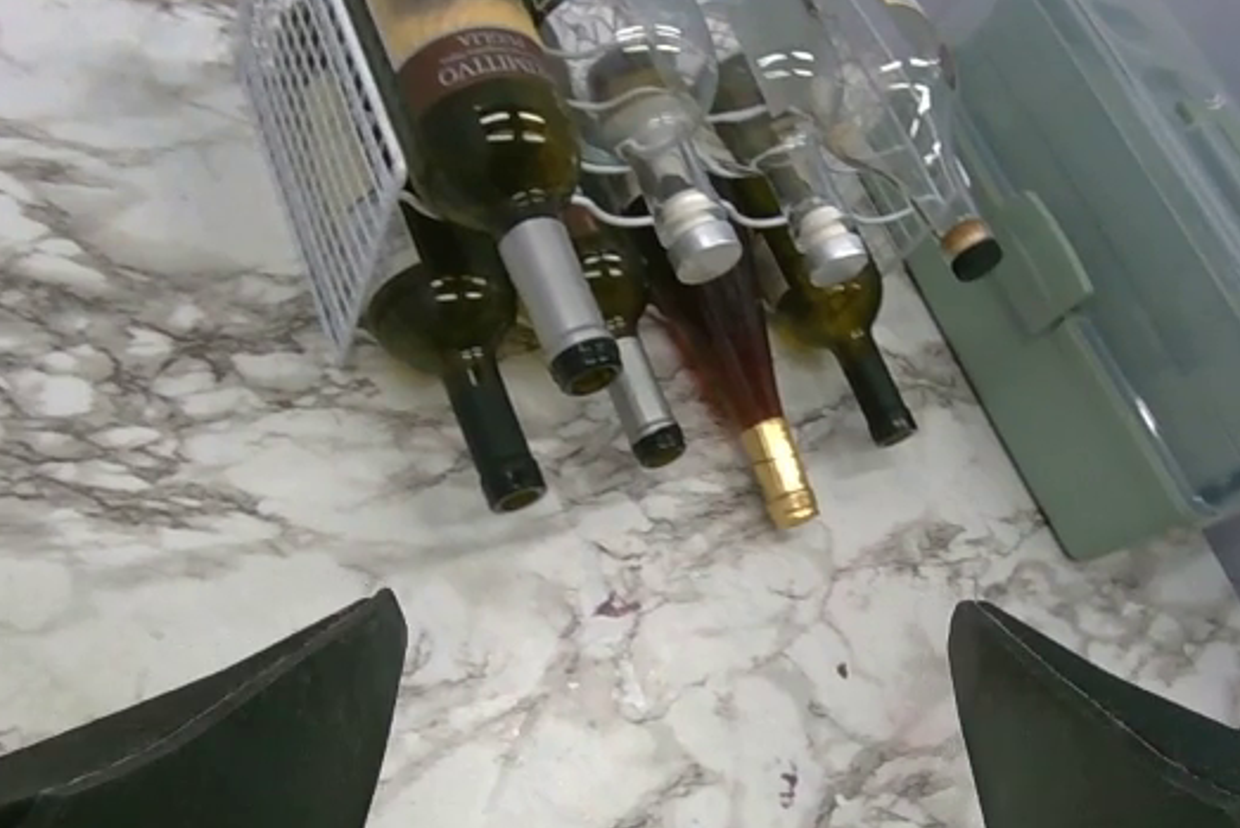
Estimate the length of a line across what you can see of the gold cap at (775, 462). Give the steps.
True span ≈ 6.5 cm
Endpoints: (760, 422), (800, 524)
Apparent span = sqrt((800 - 760)^2 + (524 - 422)^2) = 110 px
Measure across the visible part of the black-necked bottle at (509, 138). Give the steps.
True span ≈ 7.0 cm
Endpoints: (410, 173), (569, 117)
Apparent span = sqrt((569 - 410)^2 + (173 - 117)^2) = 169 px
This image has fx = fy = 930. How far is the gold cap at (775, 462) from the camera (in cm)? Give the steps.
Depth = focal length * true span / apparent span = 930 * 6.5 / 110 = 55.0 cm
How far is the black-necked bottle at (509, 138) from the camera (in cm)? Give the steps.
Depth = focal length * true span / apparent span = 930 * 7.0 / 169 = 38.5 cm
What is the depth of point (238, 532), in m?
0.42
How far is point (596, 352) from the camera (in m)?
0.36
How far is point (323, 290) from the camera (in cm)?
47.1
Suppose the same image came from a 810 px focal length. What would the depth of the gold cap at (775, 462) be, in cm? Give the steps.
Depth = focal length * true span / apparent span = 810 * 6.5 / 110 = 47.9 cm
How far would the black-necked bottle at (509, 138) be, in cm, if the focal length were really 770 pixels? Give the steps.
Depth = focal length * true span / apparent span = 770 * 7.0 / 169 = 31.9 cm
